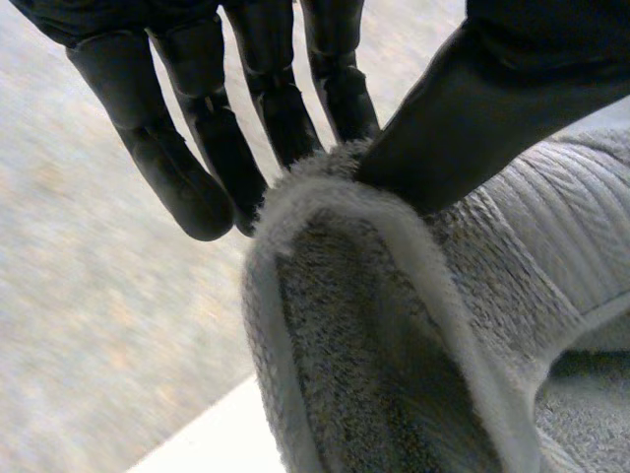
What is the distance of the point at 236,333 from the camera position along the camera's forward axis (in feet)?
2.015

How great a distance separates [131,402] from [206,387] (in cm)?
10.6

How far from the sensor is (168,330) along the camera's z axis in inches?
22.67

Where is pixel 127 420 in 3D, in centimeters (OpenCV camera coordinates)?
(-27.3, 26.2, 55.6)

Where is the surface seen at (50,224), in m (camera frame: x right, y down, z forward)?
(-0.357, -0.021, 0.516)

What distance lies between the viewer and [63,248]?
52.2cm

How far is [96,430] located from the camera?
1.776 ft

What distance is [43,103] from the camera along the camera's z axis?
510mm

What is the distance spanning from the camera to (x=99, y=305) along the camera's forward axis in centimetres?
54.1

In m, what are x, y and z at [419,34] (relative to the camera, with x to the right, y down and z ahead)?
(0.202, -0.398, 0.746)

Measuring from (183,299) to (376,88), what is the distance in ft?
1.632

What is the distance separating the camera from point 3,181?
19.47 inches

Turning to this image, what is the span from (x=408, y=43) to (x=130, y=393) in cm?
76.8

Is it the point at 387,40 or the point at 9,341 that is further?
the point at 387,40

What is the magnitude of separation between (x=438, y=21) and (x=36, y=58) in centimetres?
69.1

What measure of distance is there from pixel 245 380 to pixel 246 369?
1.9 centimetres

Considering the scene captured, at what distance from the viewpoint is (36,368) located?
514mm

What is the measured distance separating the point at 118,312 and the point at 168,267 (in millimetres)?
93

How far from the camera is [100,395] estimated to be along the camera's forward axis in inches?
21.38

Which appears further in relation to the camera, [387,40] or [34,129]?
[387,40]

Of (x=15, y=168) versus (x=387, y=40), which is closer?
(x=15, y=168)
